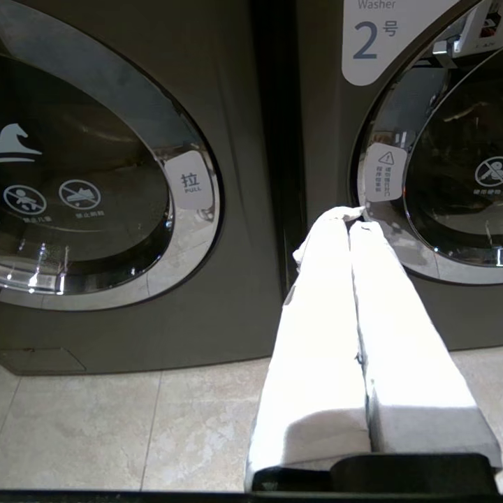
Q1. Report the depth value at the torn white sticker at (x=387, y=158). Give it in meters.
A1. 0.609 meters.

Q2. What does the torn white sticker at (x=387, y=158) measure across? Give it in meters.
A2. 0.055 meters.

